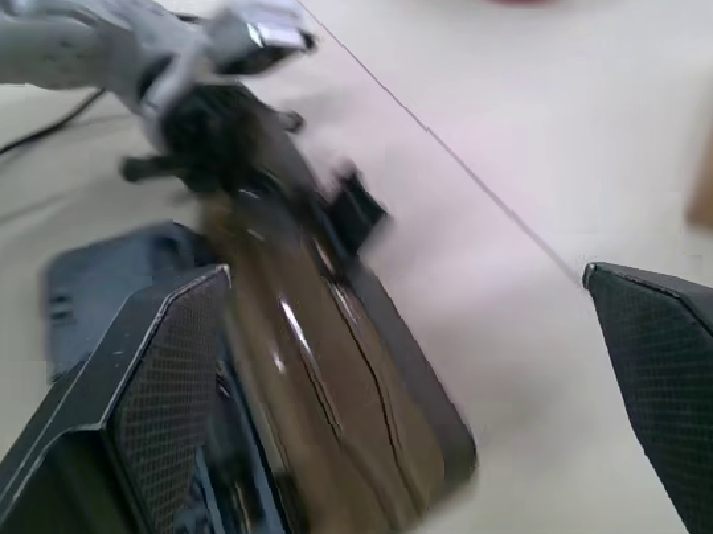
Of point column 599, row 313 and point column 373, row 228, which has the smaller depth?
a) point column 599, row 313
b) point column 373, row 228
a) point column 599, row 313
Depth to point column 19, row 150, please.
a) 14.3 in
b) 26.5 in
a) 14.3 in
Please estimate how far point column 599, row 313 lies from point column 373, row 228.
a) 6.3 in
b) 2.9 in
c) 1.4 in
d) 0.6 in
a) 6.3 in
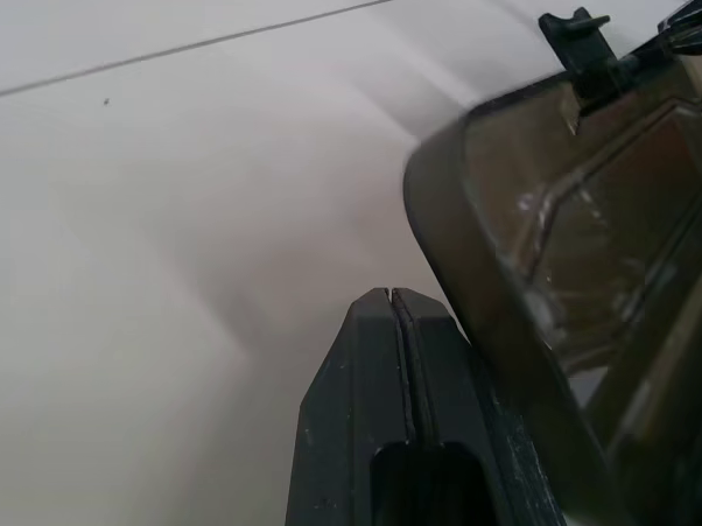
Of point column 334, row 208 and point column 173, row 525, which has the smaller depth?
a) point column 173, row 525
b) point column 334, row 208
a) point column 173, row 525
Depth to point column 273, row 288, please.
a) 9.1 in
b) 4.3 in
b) 4.3 in
Please estimate how far point column 218, row 387 lies from point column 173, row 525.
a) 1.0 in
b) 0.3 in
c) 0.6 in
a) 1.0 in
